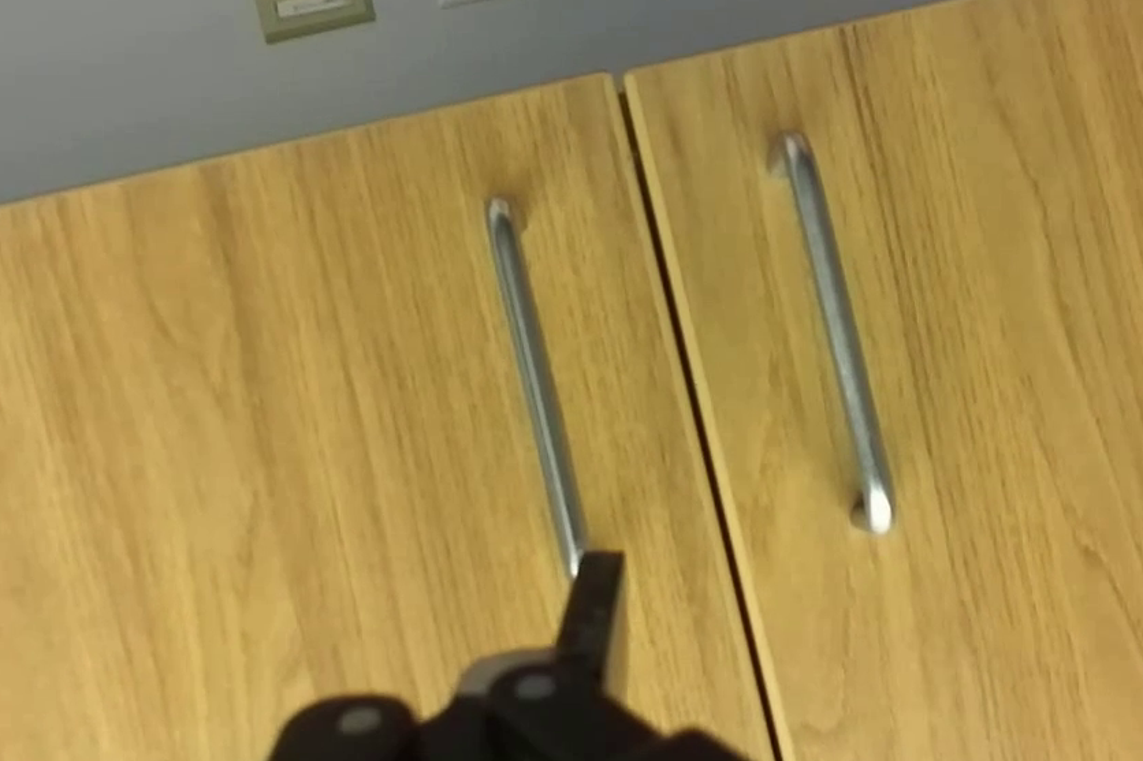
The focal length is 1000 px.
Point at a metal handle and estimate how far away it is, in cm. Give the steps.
Position in the image: (793, 159)
Endpoints: (790, 133), (879, 533)
Apparent size = √((879 − 790)² + (533 − 133)²) = 410 px
Actual size ≈ 10.8 cm
Distance from the camera = focal length × actual size / apparent size = 1000 × 10.8 / 410 = 26.3 cm
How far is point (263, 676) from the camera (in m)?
0.29
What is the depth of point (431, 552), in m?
0.29
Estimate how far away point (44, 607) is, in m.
0.28
